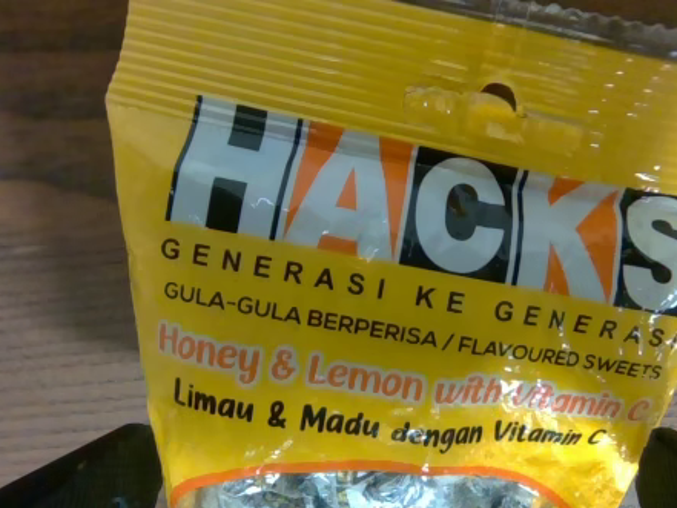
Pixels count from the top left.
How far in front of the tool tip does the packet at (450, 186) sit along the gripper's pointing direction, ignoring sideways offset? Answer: 0.2 in
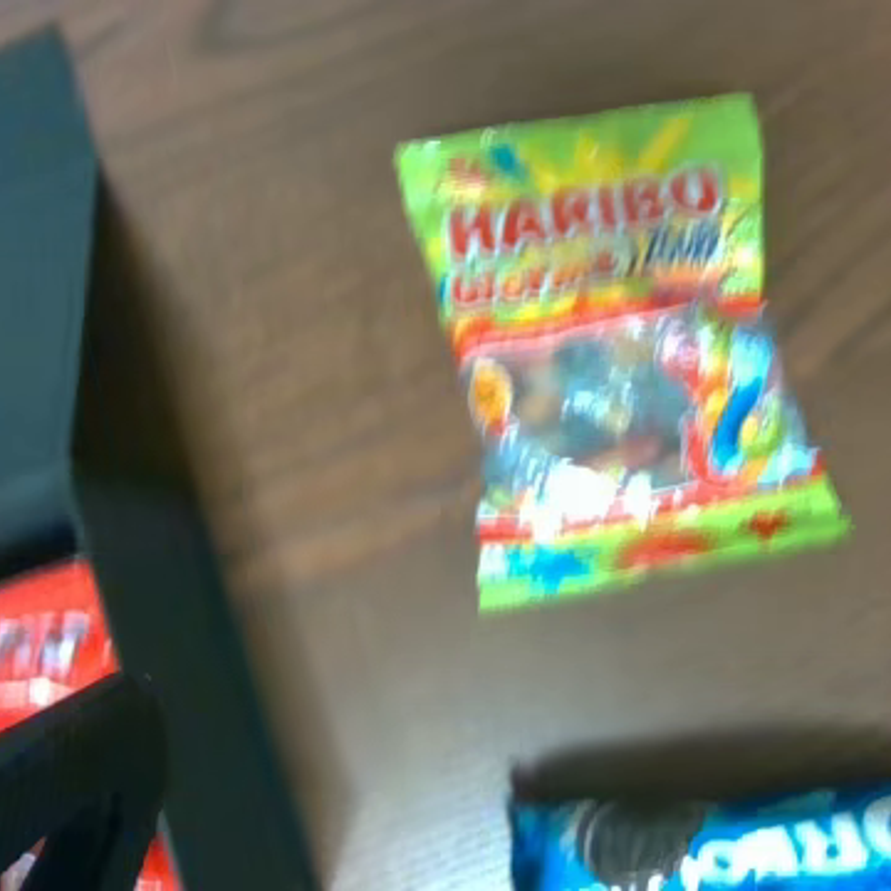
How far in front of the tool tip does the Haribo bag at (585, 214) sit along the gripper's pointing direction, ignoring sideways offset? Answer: 9.8 in
